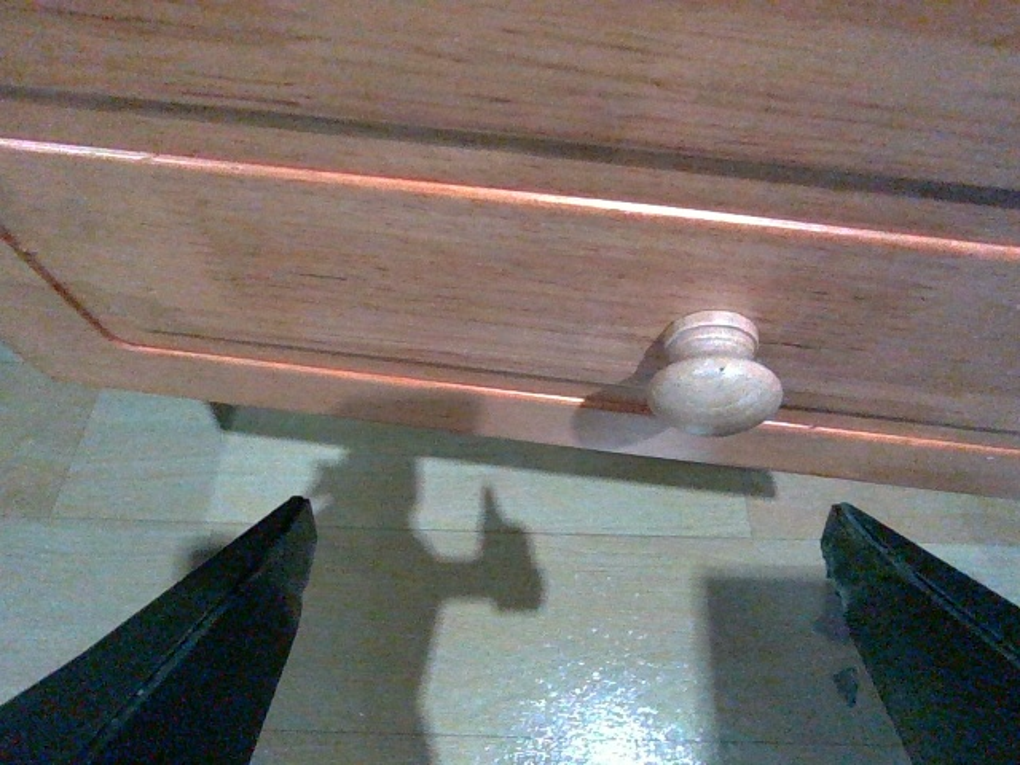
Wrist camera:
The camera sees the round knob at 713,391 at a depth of 0.118 m.
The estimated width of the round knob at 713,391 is 0.022 m.
